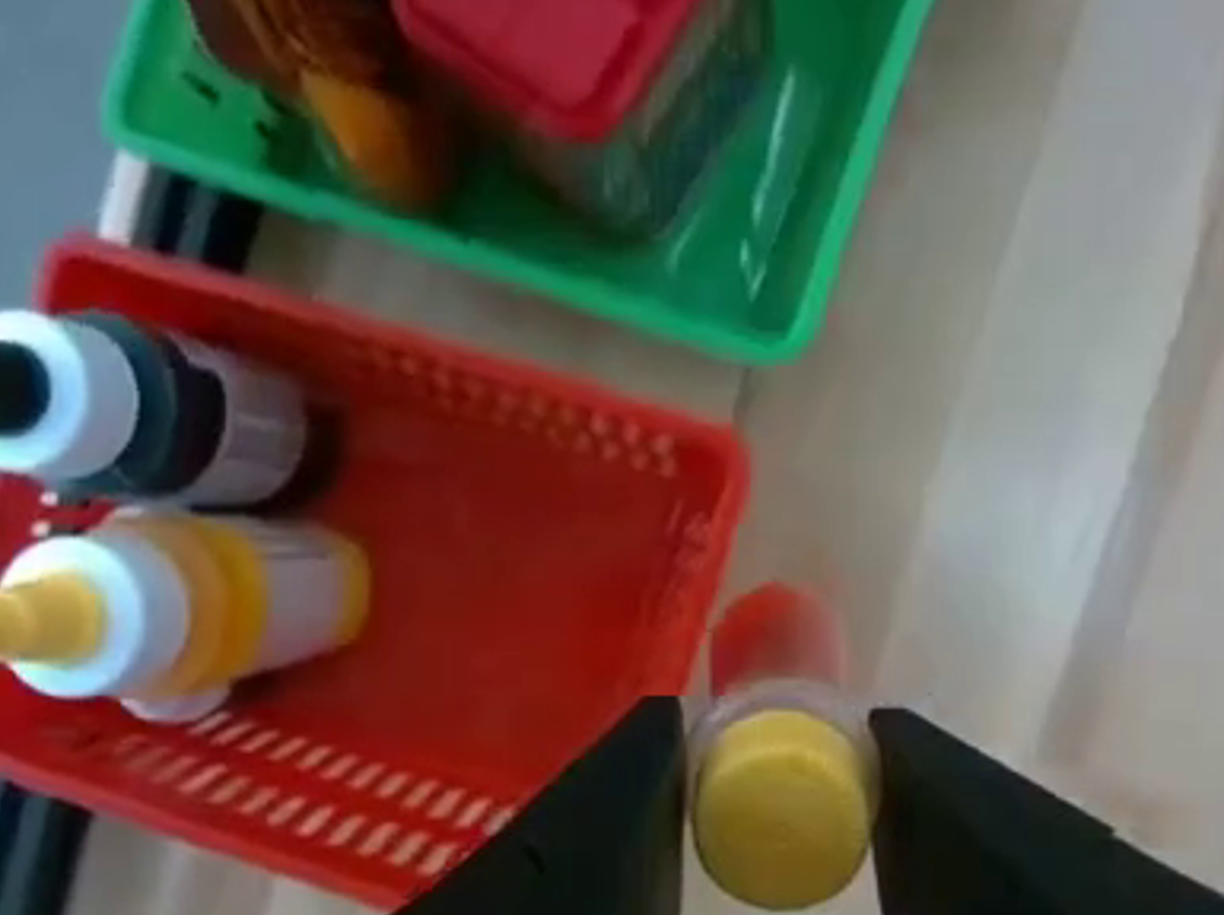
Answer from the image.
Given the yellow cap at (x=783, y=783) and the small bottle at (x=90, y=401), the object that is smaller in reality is the yellow cap.
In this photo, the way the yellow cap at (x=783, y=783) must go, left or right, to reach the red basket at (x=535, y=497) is left.
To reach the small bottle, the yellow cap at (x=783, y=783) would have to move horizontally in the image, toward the left.
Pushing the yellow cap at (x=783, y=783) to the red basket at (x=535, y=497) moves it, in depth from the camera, farther
